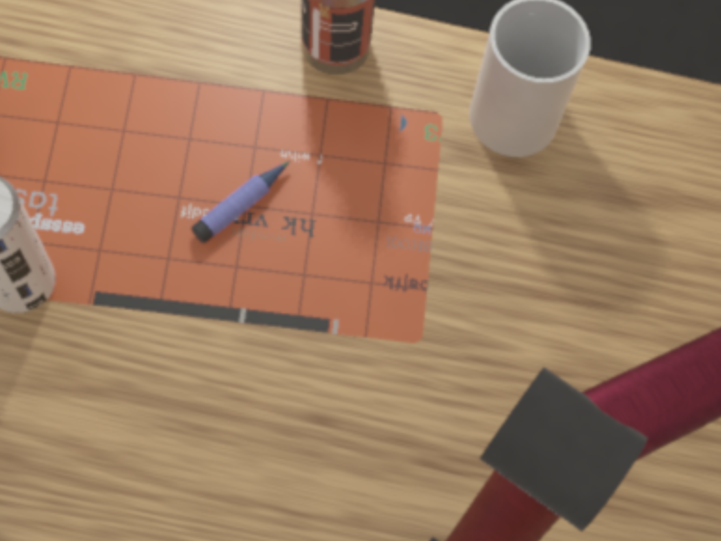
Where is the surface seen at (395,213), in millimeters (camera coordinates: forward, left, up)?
(961, -29, 46)

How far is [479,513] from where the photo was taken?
60.5 cm

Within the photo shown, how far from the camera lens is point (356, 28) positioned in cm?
95.4

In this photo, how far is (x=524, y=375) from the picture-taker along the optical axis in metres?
0.913

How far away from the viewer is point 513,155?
0.987 meters

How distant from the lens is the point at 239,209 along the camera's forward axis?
0.940 m

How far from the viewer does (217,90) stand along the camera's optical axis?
0.996m

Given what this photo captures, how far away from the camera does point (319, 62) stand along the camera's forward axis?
0.998m

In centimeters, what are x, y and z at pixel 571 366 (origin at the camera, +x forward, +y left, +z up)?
(91.8, -16.5, -7.5)

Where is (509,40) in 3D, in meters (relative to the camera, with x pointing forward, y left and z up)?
(0.956, -0.120, 0.184)

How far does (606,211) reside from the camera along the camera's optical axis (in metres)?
0.972

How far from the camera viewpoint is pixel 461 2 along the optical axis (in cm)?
205.2
